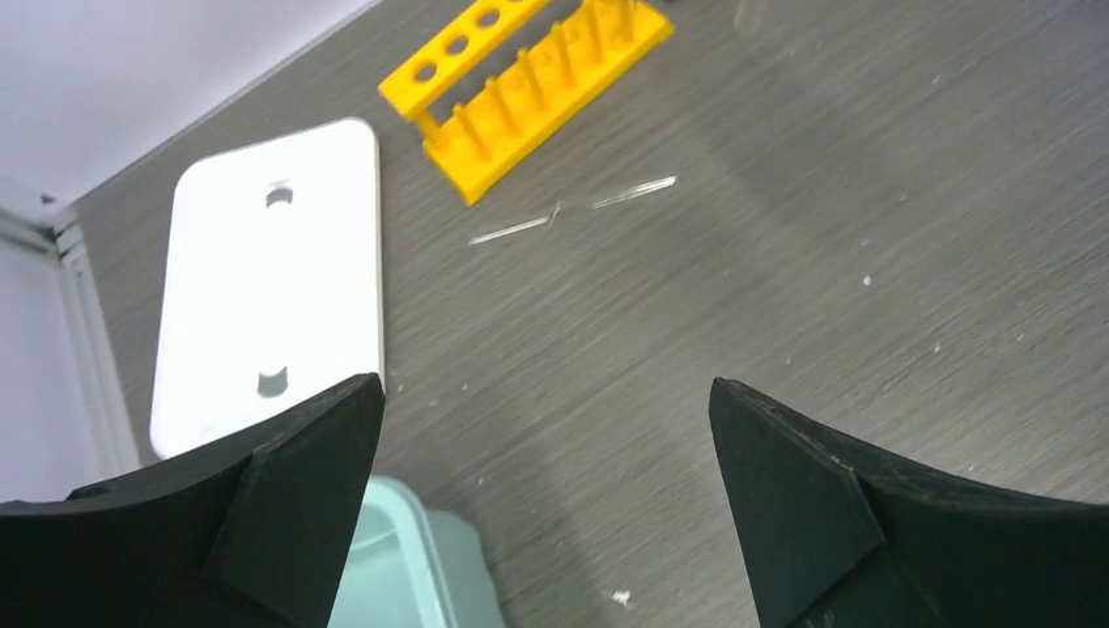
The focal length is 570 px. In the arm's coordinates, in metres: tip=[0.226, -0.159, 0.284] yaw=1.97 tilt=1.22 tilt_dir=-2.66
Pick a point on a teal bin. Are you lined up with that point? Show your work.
Teal bin: at (417, 582)
Spot straight below the gripper: (634, 464)
Error right in the picture: about -0.093 m
Error up in the picture: about -0.063 m
Picture right, in the arm's axes = (cos(yaw), sin(yaw)) = (cos(1.97), sin(1.97)) = (-0.389, 0.921)
Picture up, in the arm's axes = (-sin(yaw), cos(yaw)) = (-0.921, -0.389)
Move = error right * picture right + error up * picture up = -0.093 * (-0.389, 0.921) + (-0.063) * (-0.921, -0.389) = (0.094, -0.061) m
Goal = tip + move = (0.226, -0.159) + (0.094, -0.061) = (0.320, -0.220) m
Distance to move = sqrt(0.094^2 + (-0.061)^2) = 0.112 m
Lined up (within 0.02 m)? 0.112 >= 0.02, so no
